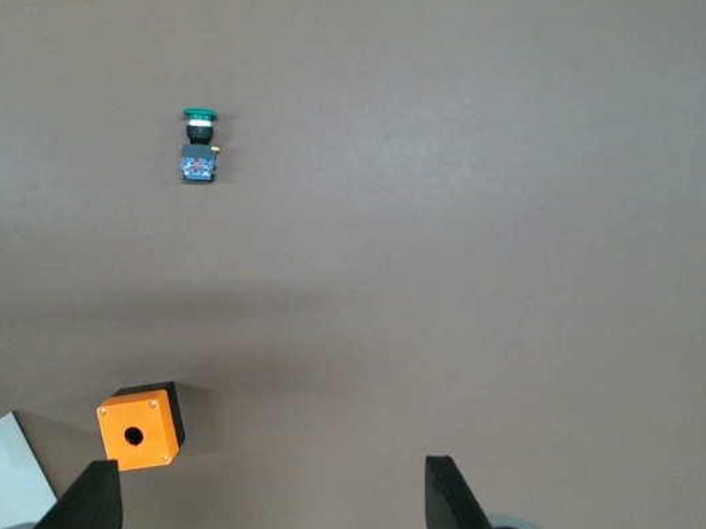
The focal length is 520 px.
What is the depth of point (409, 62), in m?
0.575
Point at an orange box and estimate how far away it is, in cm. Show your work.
Pixel: (141, 429)
Opposite edges: (102, 434), (182, 420)
Apparent span = sqrt((182 - 102)**2 + (434 - 420)**2) = 81 px
True span ~ 9.0 cm
Depth = focal length * true span / apparent span = 520 * 9.0 / 81 = 57.8 cm
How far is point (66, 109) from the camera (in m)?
0.598
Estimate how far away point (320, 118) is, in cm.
58.7
